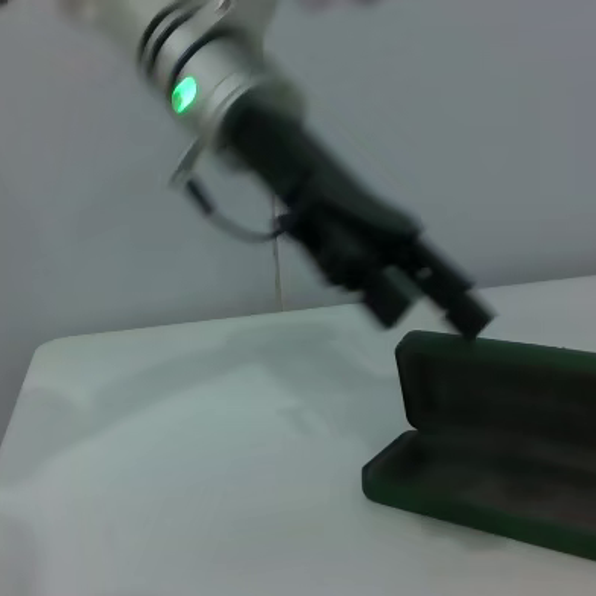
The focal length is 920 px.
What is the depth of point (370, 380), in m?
0.654
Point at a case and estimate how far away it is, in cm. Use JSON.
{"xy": [558, 449], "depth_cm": 51.2}
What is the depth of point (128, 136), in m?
0.719
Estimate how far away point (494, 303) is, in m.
0.783
